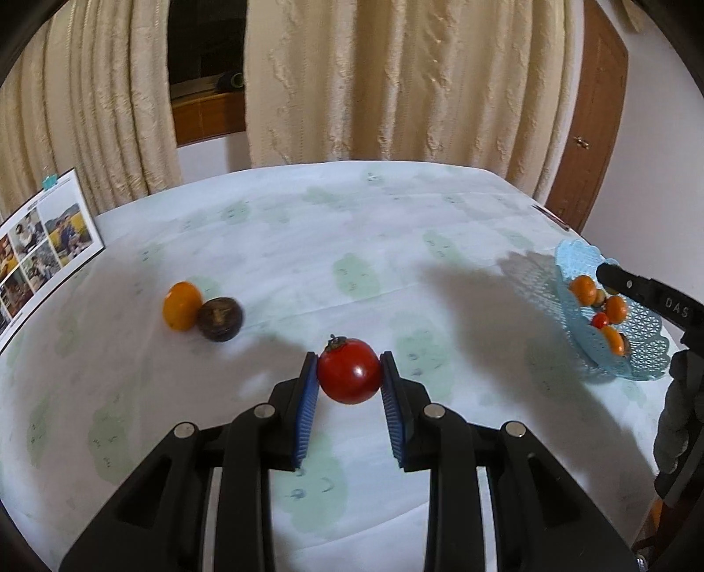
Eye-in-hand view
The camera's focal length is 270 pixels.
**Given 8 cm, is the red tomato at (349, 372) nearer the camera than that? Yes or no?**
No

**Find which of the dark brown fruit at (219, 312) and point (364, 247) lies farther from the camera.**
Point (364, 247)

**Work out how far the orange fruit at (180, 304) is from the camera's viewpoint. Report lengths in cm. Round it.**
~19 cm

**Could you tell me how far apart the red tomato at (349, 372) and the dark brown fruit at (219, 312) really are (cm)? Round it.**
~13 cm

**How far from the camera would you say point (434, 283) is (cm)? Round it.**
~27 cm

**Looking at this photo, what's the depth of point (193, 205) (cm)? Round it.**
~35 cm

